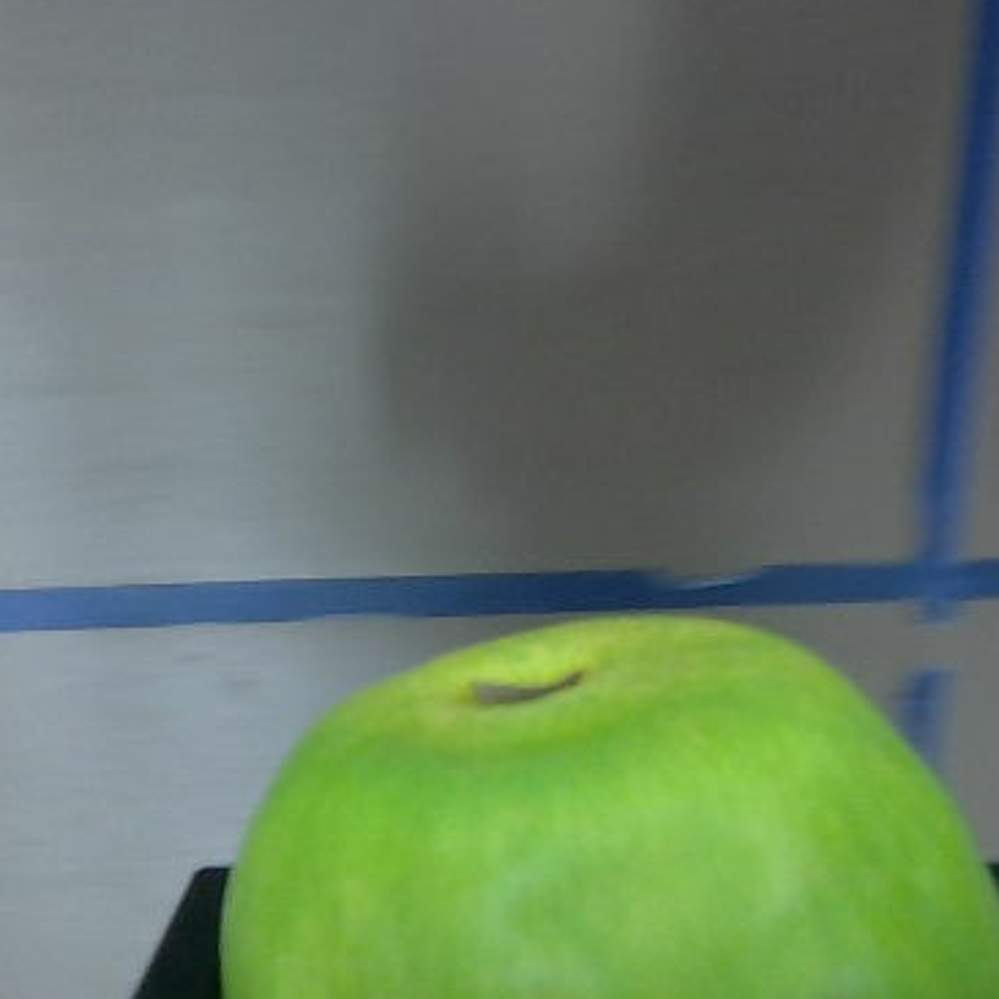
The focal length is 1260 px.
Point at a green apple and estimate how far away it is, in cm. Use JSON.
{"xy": [593, 858], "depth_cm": 15.9}
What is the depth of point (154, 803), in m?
0.301
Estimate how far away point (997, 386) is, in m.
0.289
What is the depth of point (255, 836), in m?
0.177
